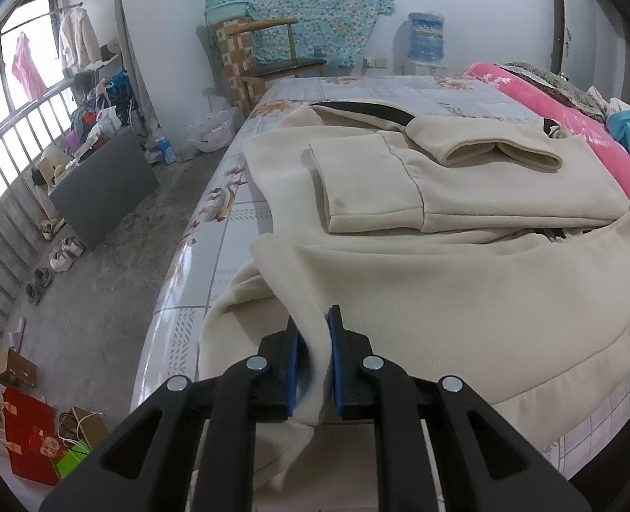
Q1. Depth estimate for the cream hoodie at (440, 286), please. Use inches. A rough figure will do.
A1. About 5 inches from the camera.

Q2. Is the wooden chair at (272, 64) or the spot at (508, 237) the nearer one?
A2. The spot at (508, 237), it seems.

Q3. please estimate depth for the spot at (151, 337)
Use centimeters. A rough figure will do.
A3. Depth: 14 centimeters.

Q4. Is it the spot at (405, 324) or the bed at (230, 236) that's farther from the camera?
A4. The bed at (230, 236) is further away.

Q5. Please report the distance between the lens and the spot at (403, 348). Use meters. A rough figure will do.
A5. Estimated at 0.11 meters.

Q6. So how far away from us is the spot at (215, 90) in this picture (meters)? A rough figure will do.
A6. Approximately 1.52 meters.

